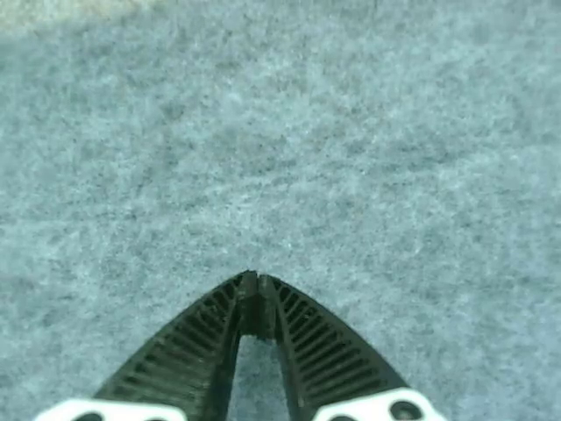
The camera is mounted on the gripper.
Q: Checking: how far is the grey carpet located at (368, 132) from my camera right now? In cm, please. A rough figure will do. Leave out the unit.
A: 13
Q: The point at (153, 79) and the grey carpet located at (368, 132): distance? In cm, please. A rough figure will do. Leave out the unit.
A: 8
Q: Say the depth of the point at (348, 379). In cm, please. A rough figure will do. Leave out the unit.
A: 8
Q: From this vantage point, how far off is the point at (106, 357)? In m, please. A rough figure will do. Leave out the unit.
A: 0.13
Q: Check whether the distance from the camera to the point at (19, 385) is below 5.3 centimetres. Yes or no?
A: No
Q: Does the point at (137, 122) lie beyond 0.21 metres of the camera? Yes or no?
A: No
